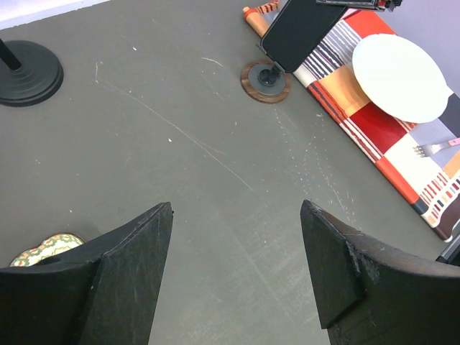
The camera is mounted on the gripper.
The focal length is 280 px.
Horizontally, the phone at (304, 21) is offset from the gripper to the right.
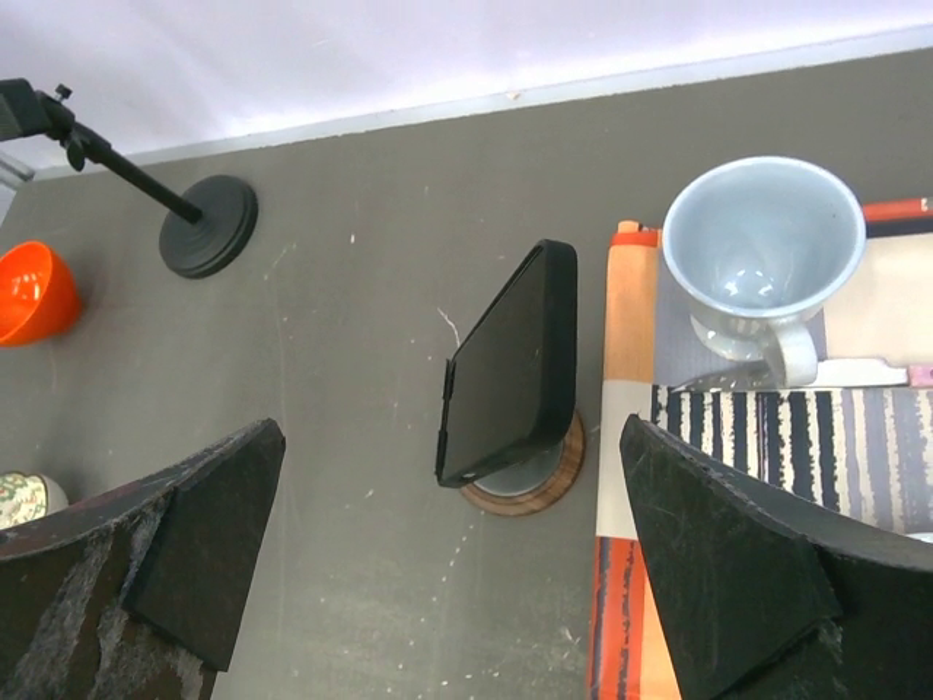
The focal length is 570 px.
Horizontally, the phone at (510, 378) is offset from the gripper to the right.
